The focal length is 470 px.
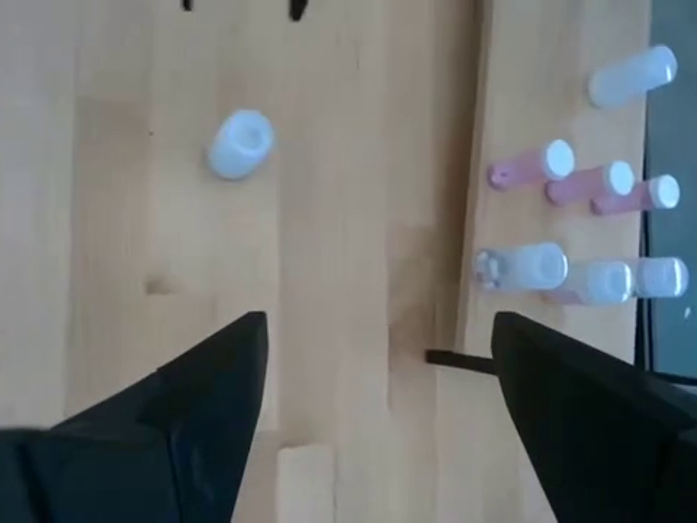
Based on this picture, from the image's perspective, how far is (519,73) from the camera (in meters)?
0.406

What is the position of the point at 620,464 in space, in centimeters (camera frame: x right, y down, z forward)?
(3.8, 2.9, 6.8)

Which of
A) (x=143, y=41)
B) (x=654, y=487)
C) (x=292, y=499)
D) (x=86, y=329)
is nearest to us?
(x=654, y=487)

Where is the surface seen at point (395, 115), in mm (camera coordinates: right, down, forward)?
(40, -125, 404)

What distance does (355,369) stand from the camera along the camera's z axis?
37.7 centimetres

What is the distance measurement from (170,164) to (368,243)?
16.2 cm

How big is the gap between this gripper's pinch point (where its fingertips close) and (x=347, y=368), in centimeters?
27.3

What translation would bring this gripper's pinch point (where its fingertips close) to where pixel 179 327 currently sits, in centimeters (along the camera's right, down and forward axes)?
(-12.3, 2.8, 21.3)

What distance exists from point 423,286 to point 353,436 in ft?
0.445

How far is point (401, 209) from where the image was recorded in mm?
402

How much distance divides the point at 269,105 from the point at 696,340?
7.375 ft

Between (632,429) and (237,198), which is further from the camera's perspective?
(237,198)

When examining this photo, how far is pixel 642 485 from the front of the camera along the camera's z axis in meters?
0.064

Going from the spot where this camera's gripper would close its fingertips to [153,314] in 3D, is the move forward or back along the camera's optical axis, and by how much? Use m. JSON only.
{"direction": "forward", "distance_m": 0.206}

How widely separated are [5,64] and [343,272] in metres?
0.267

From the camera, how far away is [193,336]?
0.326 meters

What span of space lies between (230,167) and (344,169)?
0.104 metres

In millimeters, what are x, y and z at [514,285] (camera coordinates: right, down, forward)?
(118, 17, 341)

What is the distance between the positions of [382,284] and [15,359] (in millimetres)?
262

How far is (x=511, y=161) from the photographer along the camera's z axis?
0.372 m

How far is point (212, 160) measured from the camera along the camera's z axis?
326 millimetres

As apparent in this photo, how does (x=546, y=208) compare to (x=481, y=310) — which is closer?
(x=481, y=310)

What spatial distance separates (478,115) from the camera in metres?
0.393

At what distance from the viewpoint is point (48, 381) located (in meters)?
0.287

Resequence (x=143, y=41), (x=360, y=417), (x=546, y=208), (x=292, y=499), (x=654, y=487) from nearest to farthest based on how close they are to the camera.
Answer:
1. (x=654, y=487)
2. (x=143, y=41)
3. (x=292, y=499)
4. (x=360, y=417)
5. (x=546, y=208)

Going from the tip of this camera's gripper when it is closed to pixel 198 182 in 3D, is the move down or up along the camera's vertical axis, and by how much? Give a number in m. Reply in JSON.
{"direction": "up", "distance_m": 0.075}
